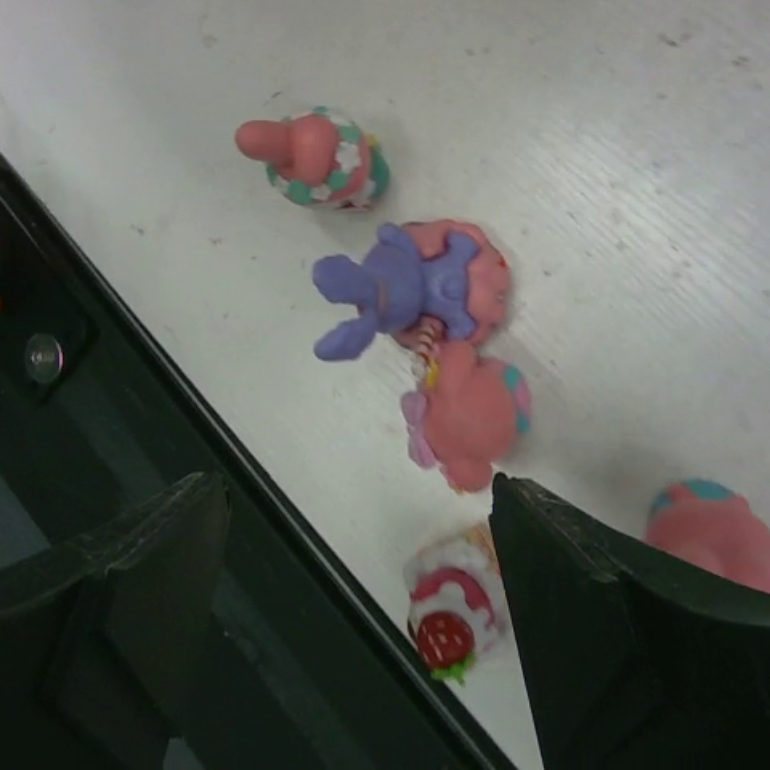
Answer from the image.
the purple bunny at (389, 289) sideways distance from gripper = Right 13 millimetres.
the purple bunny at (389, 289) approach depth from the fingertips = 99 millimetres.
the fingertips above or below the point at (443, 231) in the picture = Below.
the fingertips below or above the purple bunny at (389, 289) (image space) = Below.
